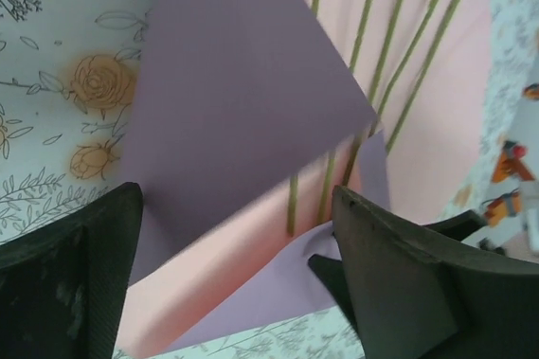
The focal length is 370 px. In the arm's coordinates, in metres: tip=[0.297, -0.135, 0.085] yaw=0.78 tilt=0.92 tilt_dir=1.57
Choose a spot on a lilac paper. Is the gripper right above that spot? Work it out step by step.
Lilac paper: at (285, 290)
Where the gripper would land: (144, 152)
Offset right in the image ~ 0.128 m
Offset up in the image ~ -0.153 m
Image right, in the arm's axes = (cos(yaw), sin(yaw)) = (cos(0.78), sin(0.78)) = (0.711, 0.703)
Image up, in the arm's axes = (-sin(yaw), cos(yaw)) = (-0.703, 0.711)
Move = offset right * image right + offset up * image up = 0.128 * (0.711, 0.703) + (-0.153) * (-0.703, 0.711) = (0.199, -0.019) m
Goal = tip + move = (0.297, -0.135) + (0.199, -0.019) = (0.496, -0.154) m
Length of the move = sqrt(0.199**2 + (-0.019)**2) = 0.200 m
Lined up (within 0.02 m)? 0.200 >= 0.02, so no
